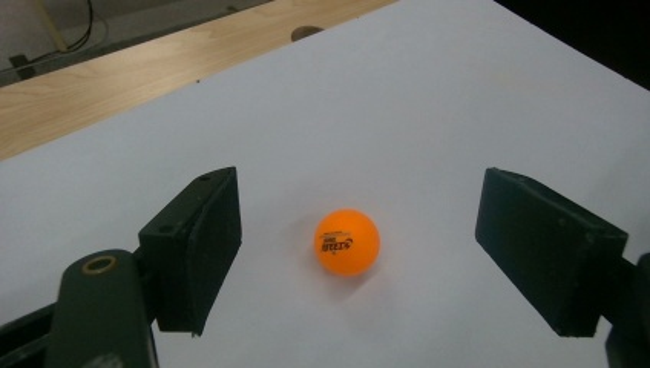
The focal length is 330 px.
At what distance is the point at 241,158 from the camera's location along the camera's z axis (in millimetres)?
253

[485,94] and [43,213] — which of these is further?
[485,94]

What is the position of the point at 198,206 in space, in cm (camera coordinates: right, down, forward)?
(-2.9, 0.5, 7.6)

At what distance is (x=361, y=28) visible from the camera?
14.51 inches

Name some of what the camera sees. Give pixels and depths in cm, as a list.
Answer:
- ball (347,243): 18.6 cm

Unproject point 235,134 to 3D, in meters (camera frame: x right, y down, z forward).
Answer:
(-0.070, -0.039, 0.265)

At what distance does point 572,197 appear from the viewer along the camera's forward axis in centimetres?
27.3

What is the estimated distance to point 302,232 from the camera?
227 mm

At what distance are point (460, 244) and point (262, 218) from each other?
0.14 metres

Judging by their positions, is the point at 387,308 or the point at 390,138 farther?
the point at 390,138

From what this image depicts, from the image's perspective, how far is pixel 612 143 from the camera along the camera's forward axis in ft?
1.03

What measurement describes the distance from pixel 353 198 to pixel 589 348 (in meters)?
0.18

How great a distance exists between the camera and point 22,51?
1.23m

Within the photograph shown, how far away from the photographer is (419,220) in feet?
0.80

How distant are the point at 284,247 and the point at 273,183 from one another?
0.05 m

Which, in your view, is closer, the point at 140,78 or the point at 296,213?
the point at 296,213

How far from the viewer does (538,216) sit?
0.08 meters

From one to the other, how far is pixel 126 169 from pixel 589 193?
0.37 m
